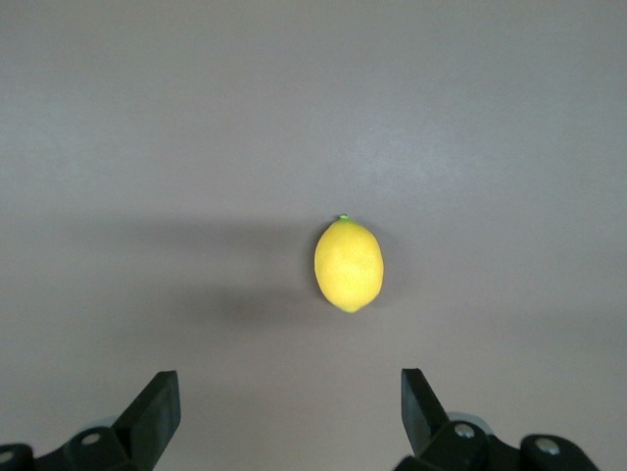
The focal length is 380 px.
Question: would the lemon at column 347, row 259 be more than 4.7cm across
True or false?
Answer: true

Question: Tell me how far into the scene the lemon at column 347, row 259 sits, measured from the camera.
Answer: Its depth is about 33.7cm.

